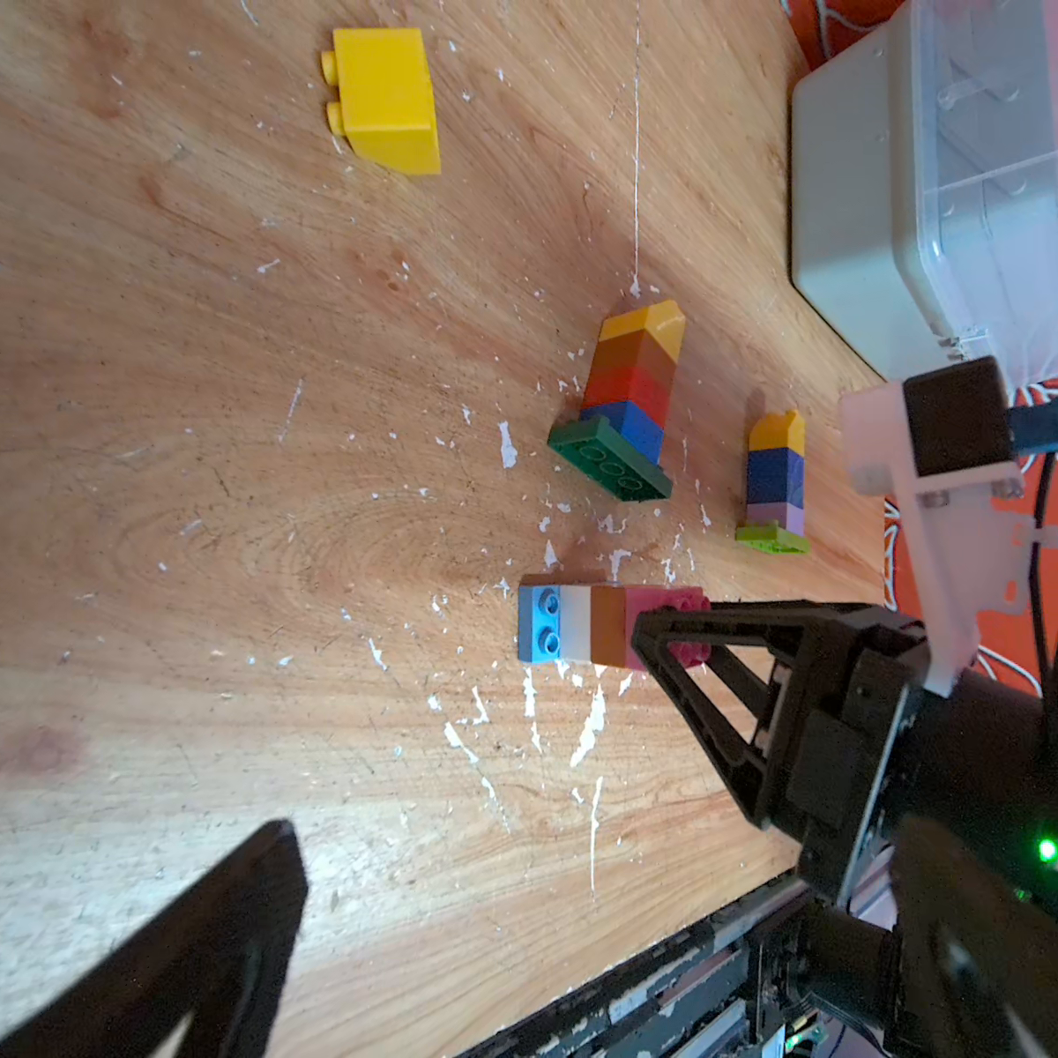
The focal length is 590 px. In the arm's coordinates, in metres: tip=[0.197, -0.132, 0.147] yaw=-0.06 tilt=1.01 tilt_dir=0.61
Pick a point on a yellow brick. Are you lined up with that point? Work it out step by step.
Yellow brick: at (380, 68)
Where the gripper would land if lowered vertically: (249, 717)
Gap right in the image: about 0.024 m
Gap up in the image: about 0.200 m
Image right, in the arm's axes = (cos(yaw), sin(yaw)) = (cos(-0.06), sin(-0.06)) = (0.998, -0.060)
Image up, in the arm's axes = (-sin(yaw), cos(yaw)) = (0.060, 0.998)
Move = gap right * image right + gap up * image up = 0.024 * (0.998, -0.060) + 0.200 * (0.060, 0.998) = (0.036, 0.198) m
New position = tip + move = (0.197, -0.132) + (0.036, 0.198) = (0.233, 0.066) m
Distance to move = sqrt(0.036^2 + 0.198^2) = 0.201 m
Lined up (within 0.02 m)? 0.201 >= 0.02, so no
